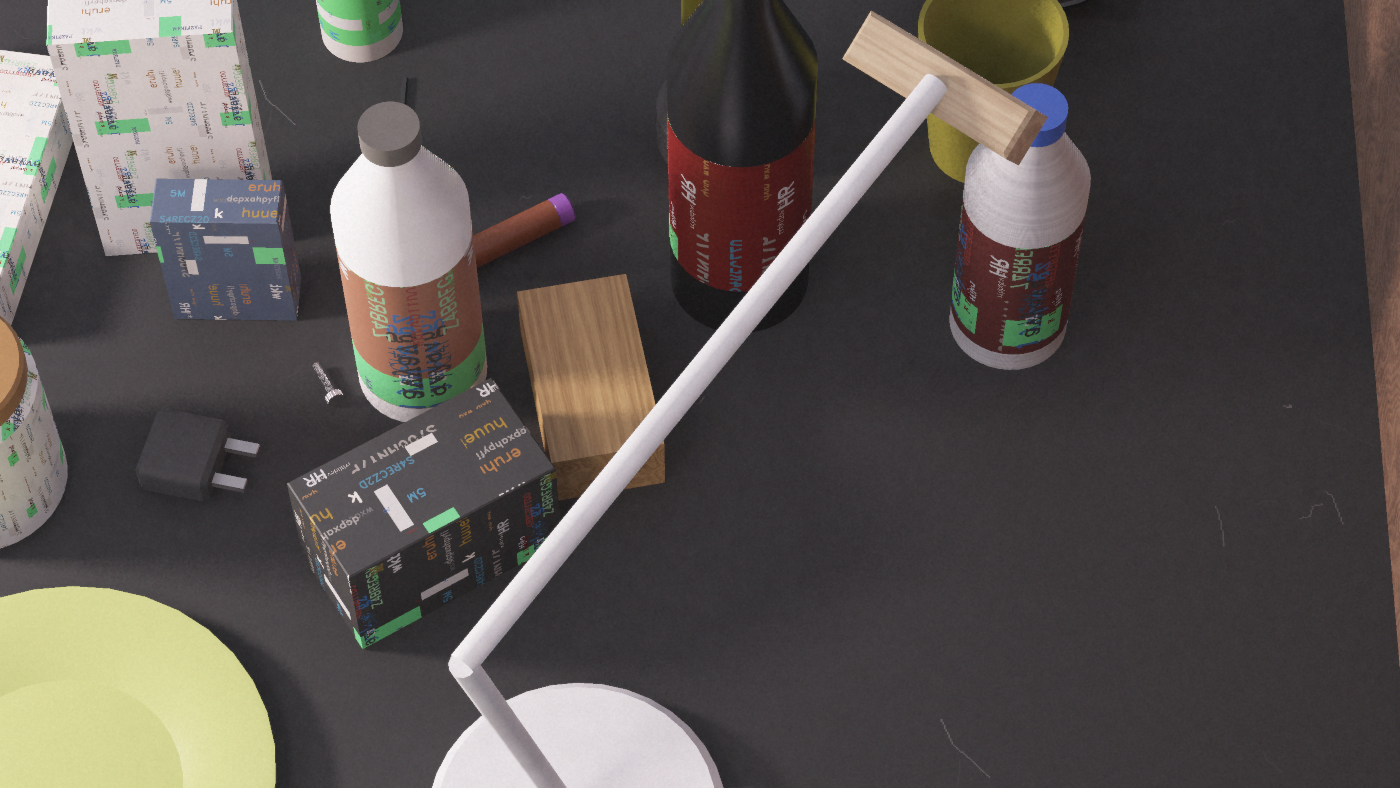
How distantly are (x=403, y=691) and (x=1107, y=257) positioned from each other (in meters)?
0.461

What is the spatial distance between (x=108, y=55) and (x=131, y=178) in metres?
0.104

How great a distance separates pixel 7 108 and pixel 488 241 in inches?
11.01

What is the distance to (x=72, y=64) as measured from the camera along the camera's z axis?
5.254 feet

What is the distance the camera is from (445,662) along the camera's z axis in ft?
5.266

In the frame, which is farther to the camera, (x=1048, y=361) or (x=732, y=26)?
(x=1048, y=361)

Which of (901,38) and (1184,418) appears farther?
(1184,418)

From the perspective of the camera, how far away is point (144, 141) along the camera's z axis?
5.444 feet

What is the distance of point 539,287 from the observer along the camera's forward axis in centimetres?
173.0

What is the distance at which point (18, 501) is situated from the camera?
161.2 cm

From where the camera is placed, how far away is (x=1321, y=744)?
5.178ft

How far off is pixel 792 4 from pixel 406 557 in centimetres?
45.9

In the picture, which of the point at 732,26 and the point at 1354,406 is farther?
the point at 1354,406

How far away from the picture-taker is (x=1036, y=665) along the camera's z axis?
63.11 inches

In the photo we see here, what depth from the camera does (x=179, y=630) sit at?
1.598m

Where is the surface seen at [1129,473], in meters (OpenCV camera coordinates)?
(0.227, 0.042, 1.665)

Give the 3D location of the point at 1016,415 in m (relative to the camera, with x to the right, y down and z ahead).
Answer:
(0.169, 0.011, 1.684)

